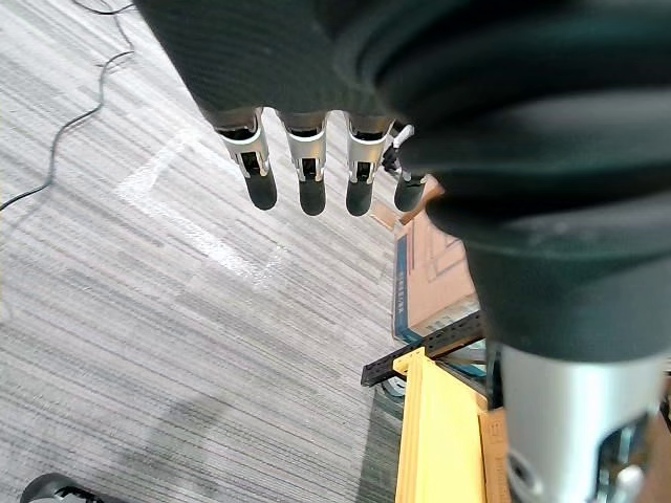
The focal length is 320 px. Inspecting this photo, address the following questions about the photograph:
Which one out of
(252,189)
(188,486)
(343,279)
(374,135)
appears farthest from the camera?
(343,279)

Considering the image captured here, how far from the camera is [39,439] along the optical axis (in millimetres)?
432

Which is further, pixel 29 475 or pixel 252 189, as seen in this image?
pixel 29 475

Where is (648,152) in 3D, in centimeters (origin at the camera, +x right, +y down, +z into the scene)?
(3.7, -1.4, 3.8)

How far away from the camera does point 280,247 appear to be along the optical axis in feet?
2.818

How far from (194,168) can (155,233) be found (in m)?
0.238

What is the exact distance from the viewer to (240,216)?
2.743ft

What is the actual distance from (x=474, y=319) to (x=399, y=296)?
1.340ft

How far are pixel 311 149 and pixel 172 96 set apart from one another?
3.304 ft

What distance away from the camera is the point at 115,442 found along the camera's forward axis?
477mm

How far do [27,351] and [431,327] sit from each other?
80.8 centimetres

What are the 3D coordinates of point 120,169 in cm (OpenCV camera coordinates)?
(-50.2, -21.3, 70.6)

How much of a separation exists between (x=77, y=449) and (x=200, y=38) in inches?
23.99

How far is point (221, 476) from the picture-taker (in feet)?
1.754

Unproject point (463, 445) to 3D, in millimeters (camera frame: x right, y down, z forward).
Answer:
(210, 320, 560)

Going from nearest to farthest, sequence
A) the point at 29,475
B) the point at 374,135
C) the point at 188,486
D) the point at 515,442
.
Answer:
the point at 515,442, the point at 374,135, the point at 29,475, the point at 188,486

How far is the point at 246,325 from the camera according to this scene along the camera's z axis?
69.1 centimetres

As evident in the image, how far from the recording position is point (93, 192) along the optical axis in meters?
0.647

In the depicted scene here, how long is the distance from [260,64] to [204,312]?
66.0 centimetres

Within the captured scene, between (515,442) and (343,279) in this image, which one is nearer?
(515,442)

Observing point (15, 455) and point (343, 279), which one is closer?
point (15, 455)

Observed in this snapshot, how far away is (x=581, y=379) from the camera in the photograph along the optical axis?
0.051 meters

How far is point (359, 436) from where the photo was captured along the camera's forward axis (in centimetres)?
71.0
